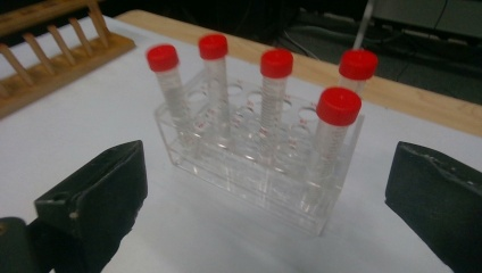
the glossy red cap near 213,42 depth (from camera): 17.1 cm
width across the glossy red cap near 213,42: 1.9 cm
